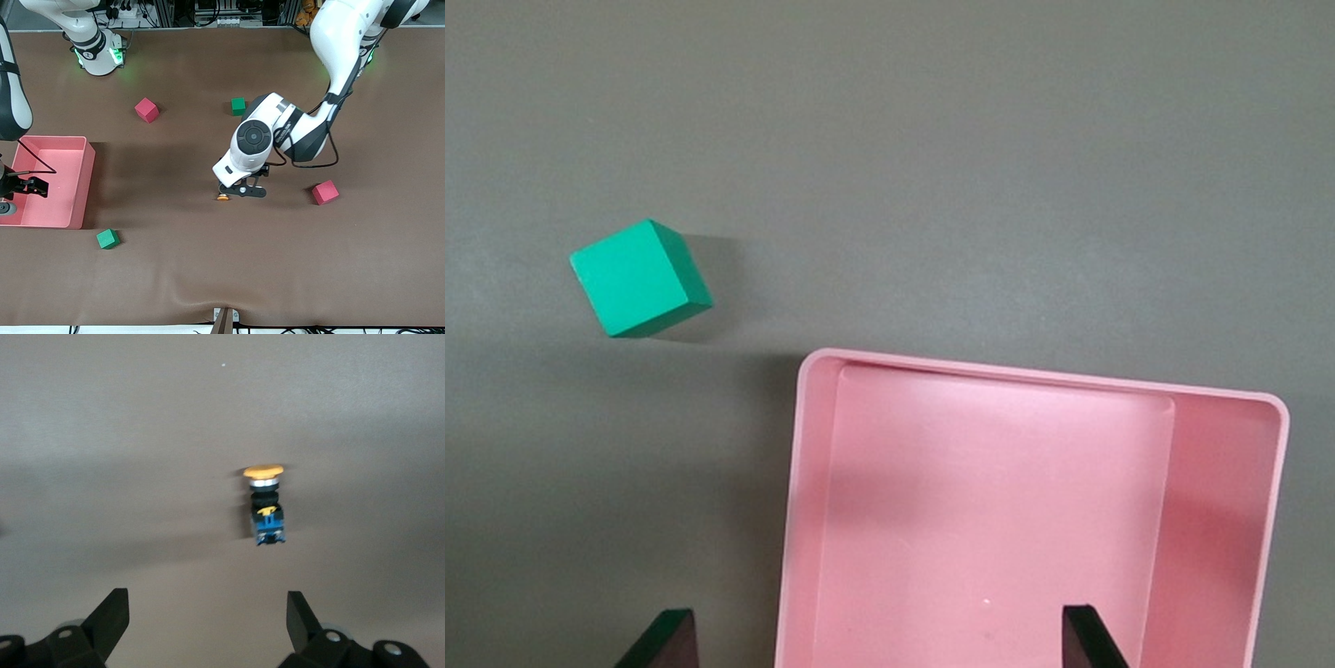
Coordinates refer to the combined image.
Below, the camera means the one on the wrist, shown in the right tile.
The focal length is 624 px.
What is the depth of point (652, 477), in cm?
38.9
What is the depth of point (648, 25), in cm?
36.6
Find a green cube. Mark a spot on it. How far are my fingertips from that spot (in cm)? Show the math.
Where the fingertips would meet: pixel (879, 615), depth ≈ 16.4 cm
Green cube: pixel (640, 278), depth ≈ 33.3 cm
Forward = object depth - fingertip depth = 33.3 - 16.4 = 16.9 cm
Right of the fingertips ≈ -14.0 cm
Down from the fingertips ≈ -11.9 cm
Distance = √(forward² + right² + down²) = √(16.9² + (-14.0)² + (-11.9)²) = 25.0 cm
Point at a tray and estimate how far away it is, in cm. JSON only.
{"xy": [1237, 531], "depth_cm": 33.1}
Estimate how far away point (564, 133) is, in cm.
36.9
